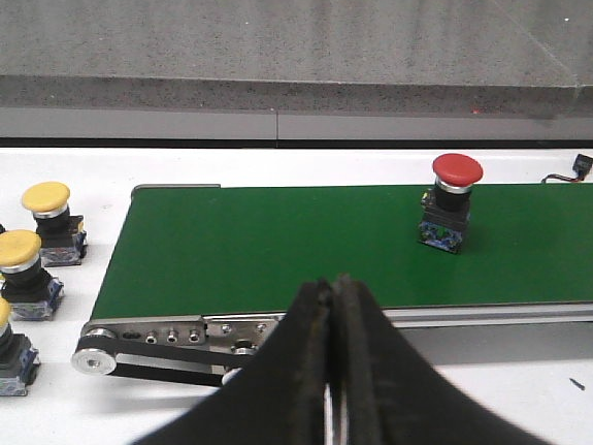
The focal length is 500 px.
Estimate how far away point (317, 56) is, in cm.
65.3
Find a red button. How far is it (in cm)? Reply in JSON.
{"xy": [457, 169], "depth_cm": 39.0}
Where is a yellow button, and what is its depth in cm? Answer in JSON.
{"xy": [46, 196], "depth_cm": 43.7}
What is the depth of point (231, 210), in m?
0.445
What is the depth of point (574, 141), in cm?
69.6
